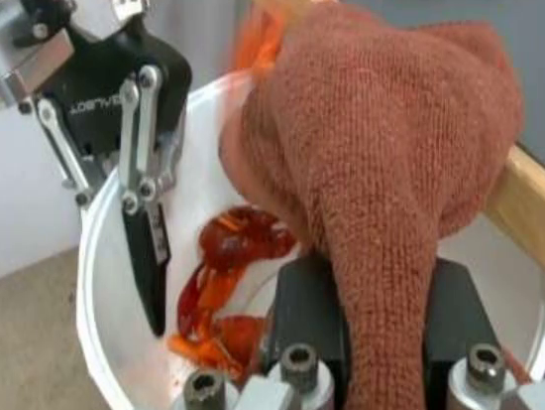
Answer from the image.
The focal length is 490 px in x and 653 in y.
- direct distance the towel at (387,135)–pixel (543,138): 12 centimeters
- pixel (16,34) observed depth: 20 centimeters
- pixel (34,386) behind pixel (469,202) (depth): 76 centimeters
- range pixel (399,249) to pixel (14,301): 105 centimeters
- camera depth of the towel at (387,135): 12 centimeters
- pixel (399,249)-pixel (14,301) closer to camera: pixel (399,249)
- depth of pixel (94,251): 23 centimeters
